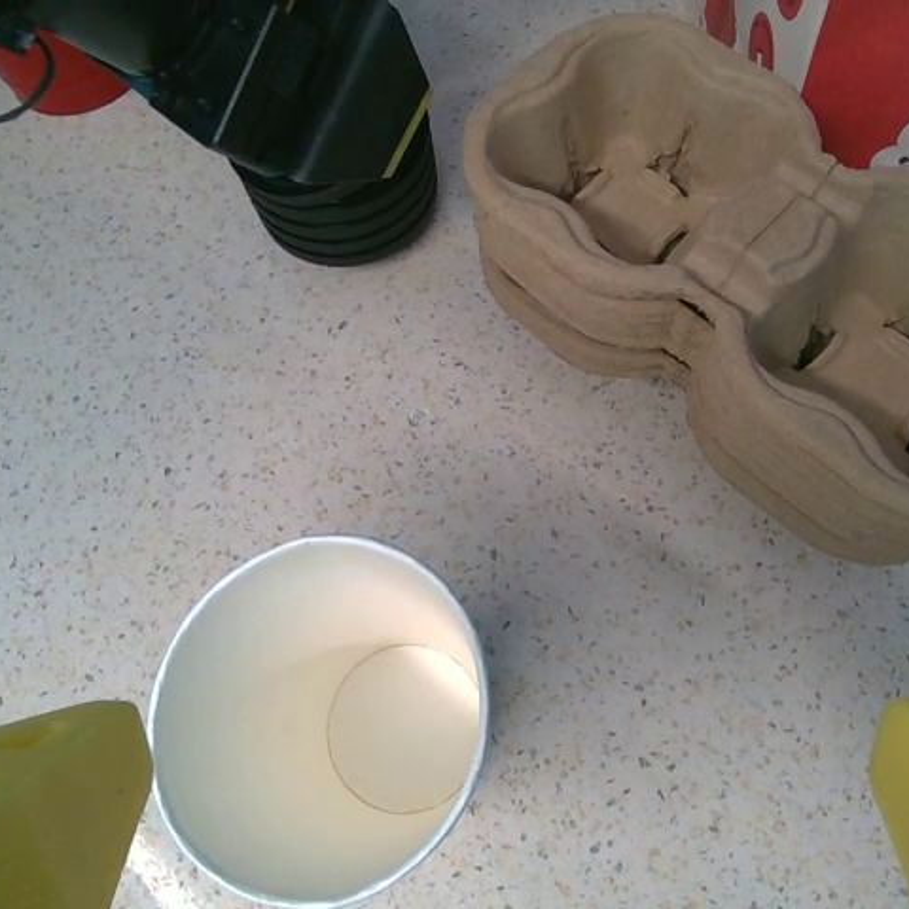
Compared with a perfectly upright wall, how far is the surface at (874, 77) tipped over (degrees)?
4
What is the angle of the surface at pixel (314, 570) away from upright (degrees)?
5
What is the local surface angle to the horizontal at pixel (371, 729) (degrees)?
1
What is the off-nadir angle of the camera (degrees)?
24
